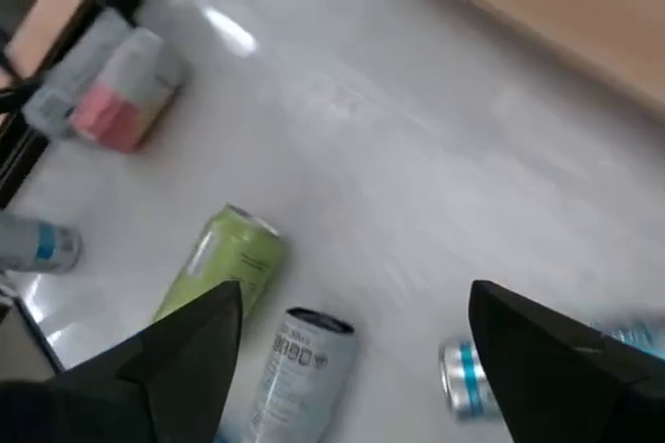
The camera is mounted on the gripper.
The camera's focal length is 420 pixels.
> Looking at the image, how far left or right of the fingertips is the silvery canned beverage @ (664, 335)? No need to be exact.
Right by 17 centimetres.
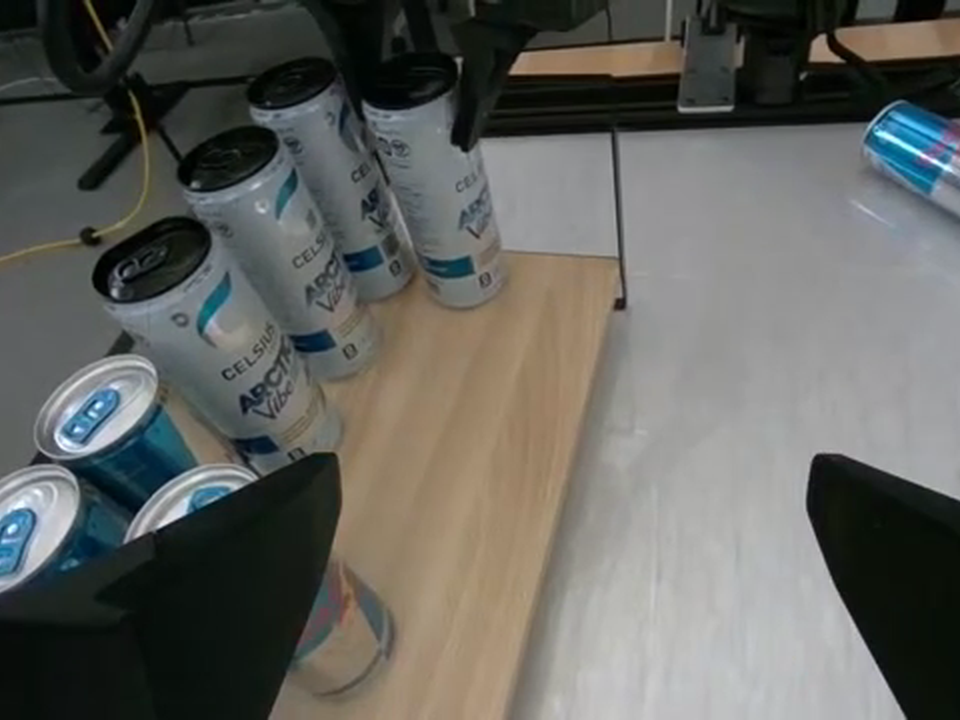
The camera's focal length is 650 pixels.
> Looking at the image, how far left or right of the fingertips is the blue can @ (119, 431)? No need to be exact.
Left by 16 centimetres.
